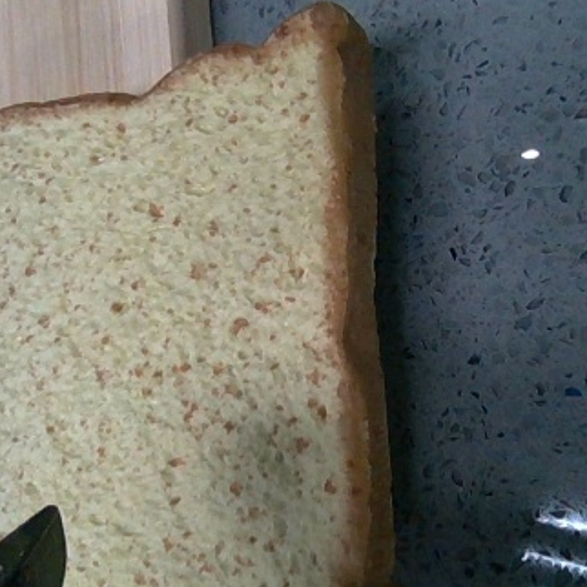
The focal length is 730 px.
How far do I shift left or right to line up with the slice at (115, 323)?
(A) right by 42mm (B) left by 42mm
B
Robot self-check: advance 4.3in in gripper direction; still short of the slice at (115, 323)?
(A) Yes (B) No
B
